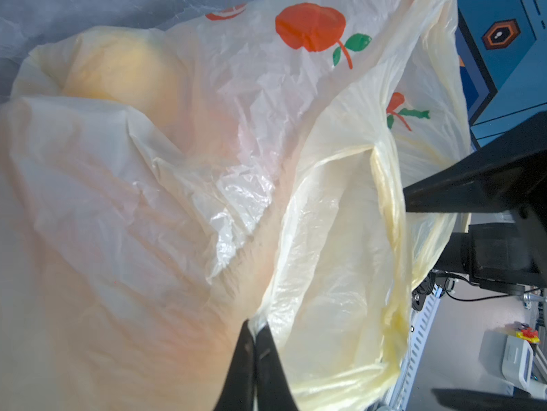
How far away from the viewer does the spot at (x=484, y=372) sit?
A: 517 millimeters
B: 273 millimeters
A: 517 millimeters
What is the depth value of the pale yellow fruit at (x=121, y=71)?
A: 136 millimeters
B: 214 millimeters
A: 136 millimeters
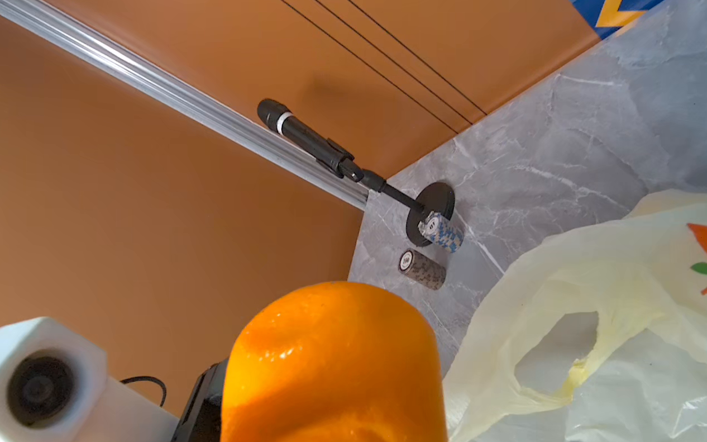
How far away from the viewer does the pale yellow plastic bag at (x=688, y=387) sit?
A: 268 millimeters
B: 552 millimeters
A: 268 millimeters
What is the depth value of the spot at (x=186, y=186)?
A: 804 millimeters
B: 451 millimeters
A: 804 millimeters
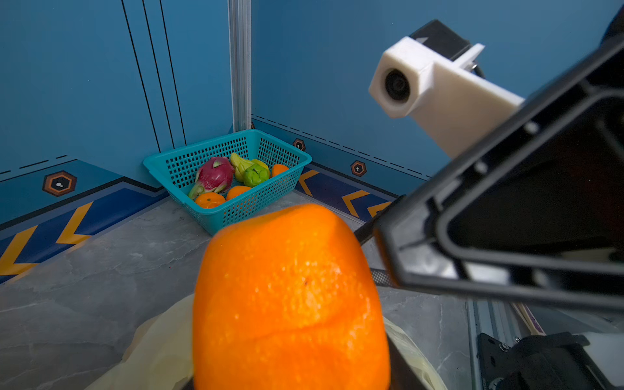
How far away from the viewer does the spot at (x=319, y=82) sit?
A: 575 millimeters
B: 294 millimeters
A: 575 millimeters
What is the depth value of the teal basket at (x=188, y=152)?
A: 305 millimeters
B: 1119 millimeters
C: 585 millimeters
C: 585 millimeters
